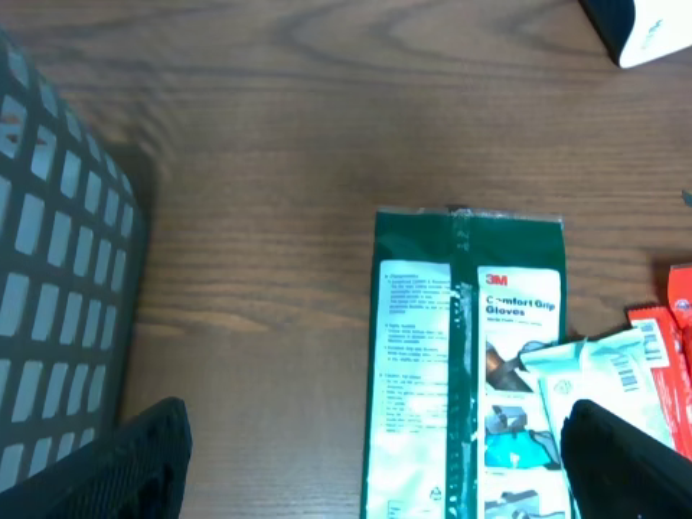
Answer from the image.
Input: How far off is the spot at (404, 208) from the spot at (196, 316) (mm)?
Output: 172 mm
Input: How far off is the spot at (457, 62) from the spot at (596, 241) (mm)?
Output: 184 mm
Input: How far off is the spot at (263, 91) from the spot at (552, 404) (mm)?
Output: 322 mm
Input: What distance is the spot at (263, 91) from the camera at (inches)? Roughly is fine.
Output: 15 in
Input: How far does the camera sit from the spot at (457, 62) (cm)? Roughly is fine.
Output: 39 cm
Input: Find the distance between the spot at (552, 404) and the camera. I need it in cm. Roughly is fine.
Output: 29 cm
